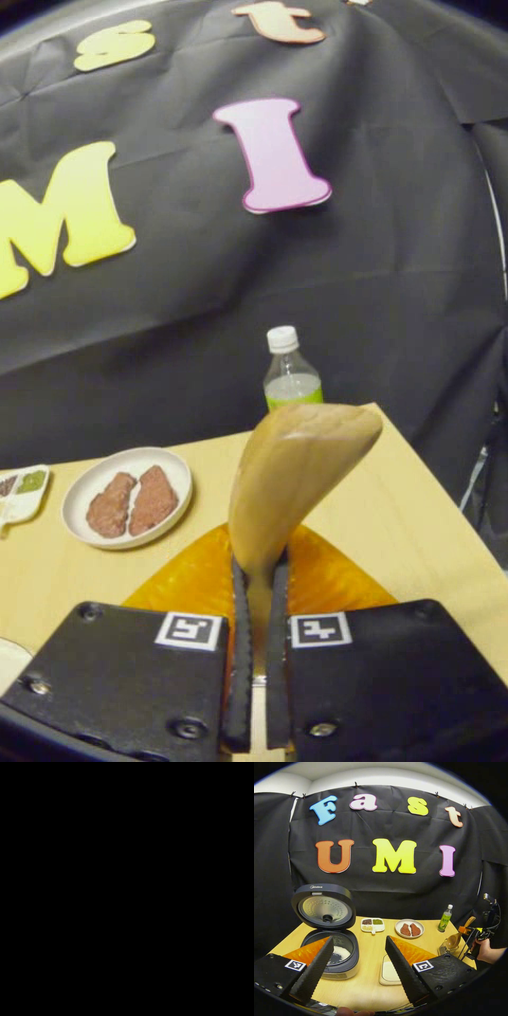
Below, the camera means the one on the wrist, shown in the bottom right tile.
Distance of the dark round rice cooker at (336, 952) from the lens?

Depth: 0.371 metres.

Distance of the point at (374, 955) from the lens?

Depth: 0.435 metres.

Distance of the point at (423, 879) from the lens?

Depth: 0.842 metres.

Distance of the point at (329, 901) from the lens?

Depth: 0.317 metres.

